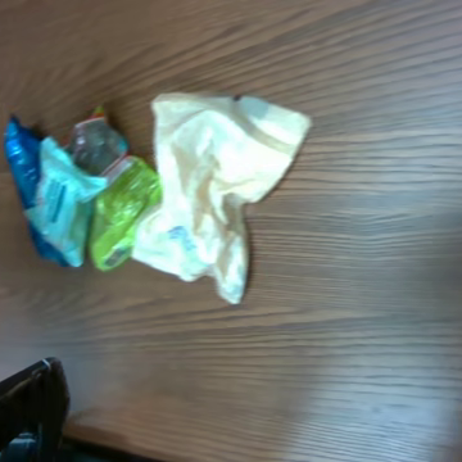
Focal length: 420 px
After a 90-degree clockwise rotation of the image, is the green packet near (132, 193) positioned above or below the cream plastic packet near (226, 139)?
Above.

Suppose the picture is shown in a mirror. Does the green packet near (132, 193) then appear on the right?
Yes.

